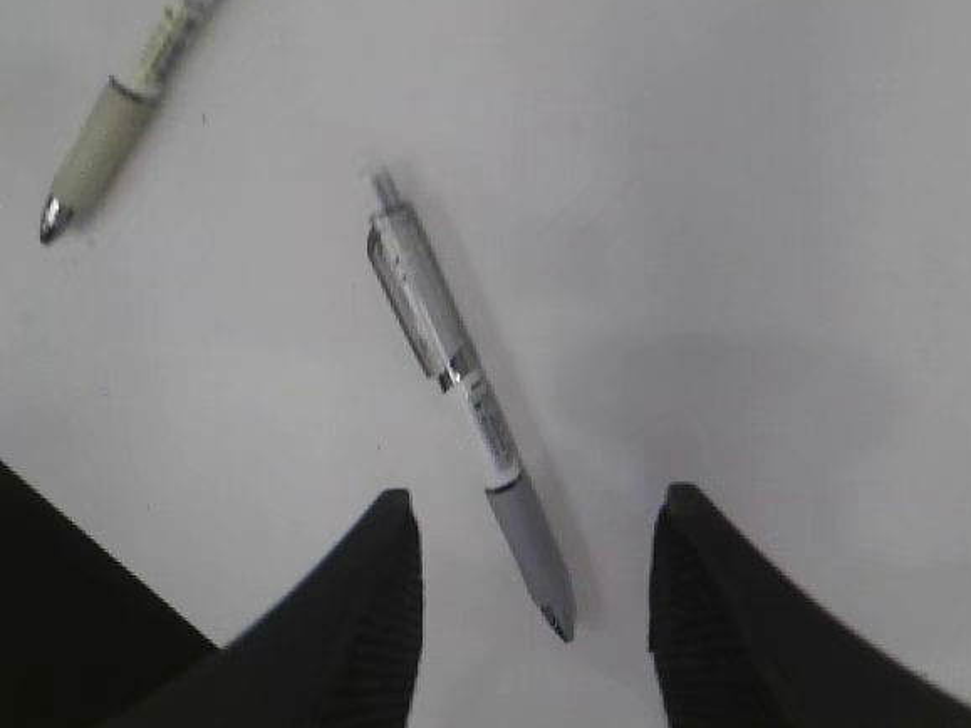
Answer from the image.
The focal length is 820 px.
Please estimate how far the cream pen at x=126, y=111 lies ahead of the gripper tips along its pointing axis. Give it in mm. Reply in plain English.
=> The approach depth from the fingertips to the cream pen at x=126, y=111 is about 133 mm.
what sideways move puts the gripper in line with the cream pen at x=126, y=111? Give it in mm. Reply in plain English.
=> To be in line with the cream pen at x=126, y=111, the fingertips should slide 107 mm to the left.
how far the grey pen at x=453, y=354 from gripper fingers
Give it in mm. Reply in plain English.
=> From the fingertips, the distance to the grey pen at x=453, y=354 comes to 116 mm.
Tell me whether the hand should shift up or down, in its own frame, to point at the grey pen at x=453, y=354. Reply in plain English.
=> In the tool frame, pointing straight at the grey pen at x=453, y=354 requires the gripper to move down.
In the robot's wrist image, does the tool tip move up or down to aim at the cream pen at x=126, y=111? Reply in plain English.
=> Seen from the hand camera, aiming at the cream pen at x=126, y=111 calls for a shift up.
